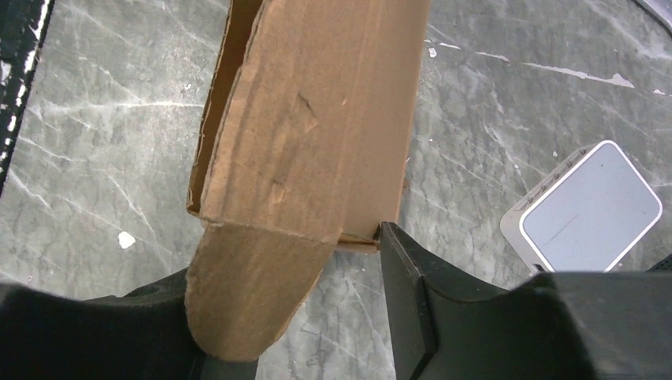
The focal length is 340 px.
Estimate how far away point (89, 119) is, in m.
0.213
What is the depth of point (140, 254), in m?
0.208
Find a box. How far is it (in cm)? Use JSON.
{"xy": [589, 211], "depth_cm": 23.5}
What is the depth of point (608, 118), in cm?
27.4
